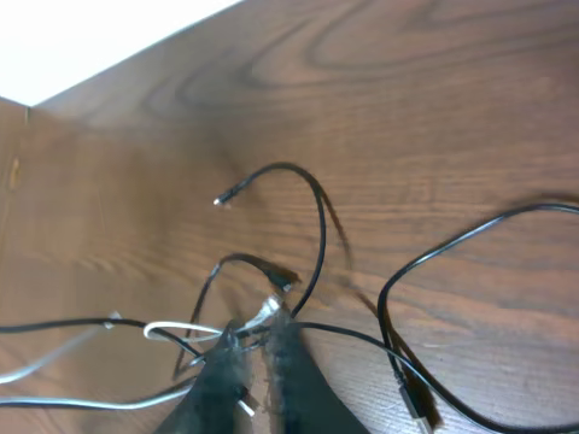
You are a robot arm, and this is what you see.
point x=419, y=345 camera range:
29.1 centimeters
sensor-to-point x=416, y=223 distance:
30.8 centimeters
point x=182, y=357 distance to camera:
43.0 centimeters
point x=151, y=139 z distance from camera:
54.1 centimeters
est. distance point x=512, y=228 to point x=419, y=345:
10.2 centimeters
point x=416, y=223 to point x=381, y=92 dist:
11.9 centimeters
